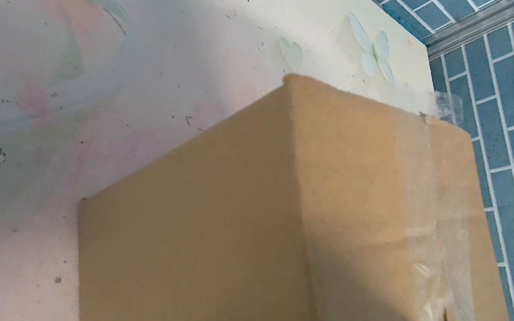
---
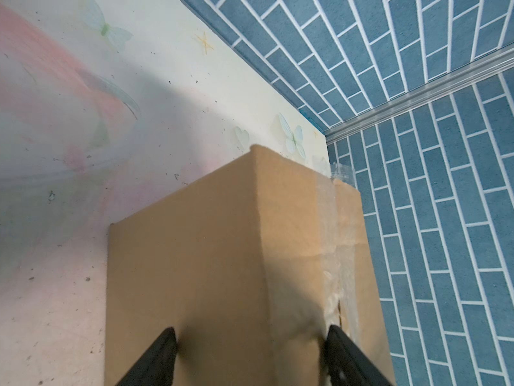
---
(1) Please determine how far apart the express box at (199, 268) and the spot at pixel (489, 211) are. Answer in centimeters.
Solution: 66.4
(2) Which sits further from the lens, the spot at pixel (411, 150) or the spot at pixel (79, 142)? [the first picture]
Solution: spot at pixel (79, 142)
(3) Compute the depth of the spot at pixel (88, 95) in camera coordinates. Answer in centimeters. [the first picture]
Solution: 22.4
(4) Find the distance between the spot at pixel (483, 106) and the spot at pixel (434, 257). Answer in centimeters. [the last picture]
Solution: 33.9
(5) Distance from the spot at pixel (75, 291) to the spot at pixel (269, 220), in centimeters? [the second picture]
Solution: 17.1
